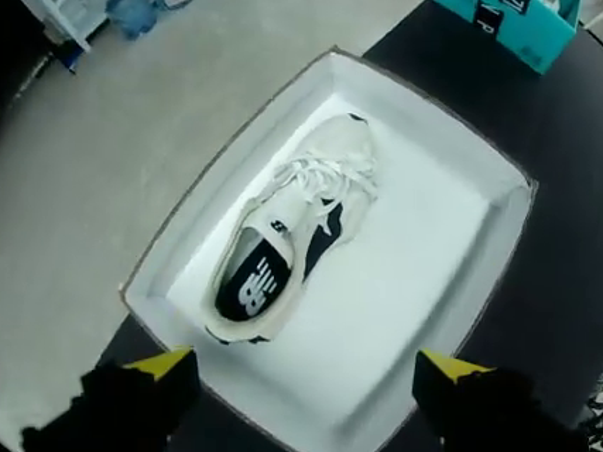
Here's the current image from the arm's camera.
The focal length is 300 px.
Operator: Pick the farther one: the sneaker near (287, 250) or the white shoebox near (465, 287).
Robot: white shoebox
Operator: distance from camera to point (206, 444)? Report lengths in meters. No need to be exact. Leave out the unit.
Robot: 0.3
Operator: How far is point (151, 150) from me, looking through this camera? Report lengths in meters. No need to be exact. Leave out the unit.
Robot: 1.3
